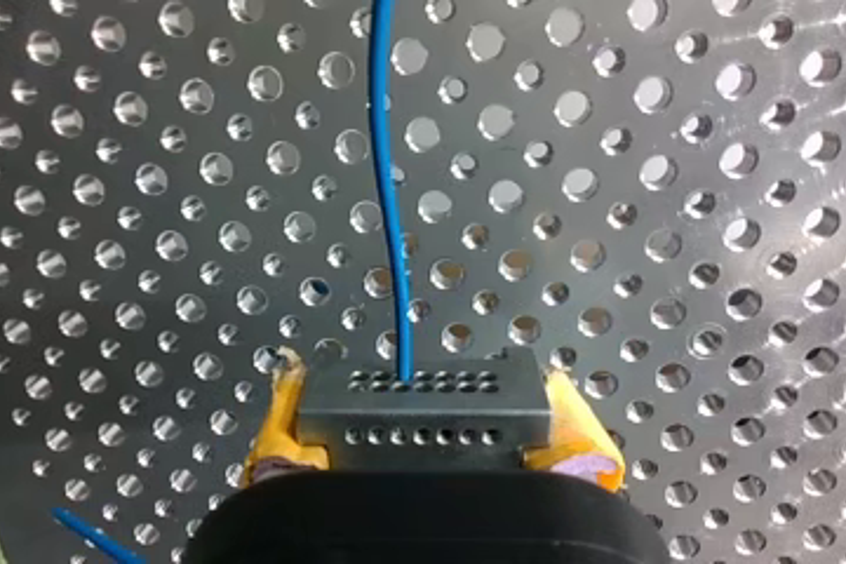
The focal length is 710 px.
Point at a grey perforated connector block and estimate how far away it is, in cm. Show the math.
Position in the image: (454, 419)
Edge pixels: (299, 408), (548, 408)
Size in pixels = 548 - 299 = 249 px
Physical size ~ 4.1 cm
Distance = focal length * physical size / size in pixels = 710 * 4.1 / 249 = 11.7 cm
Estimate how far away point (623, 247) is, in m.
0.20
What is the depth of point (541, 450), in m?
0.12
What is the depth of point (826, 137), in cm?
18.1
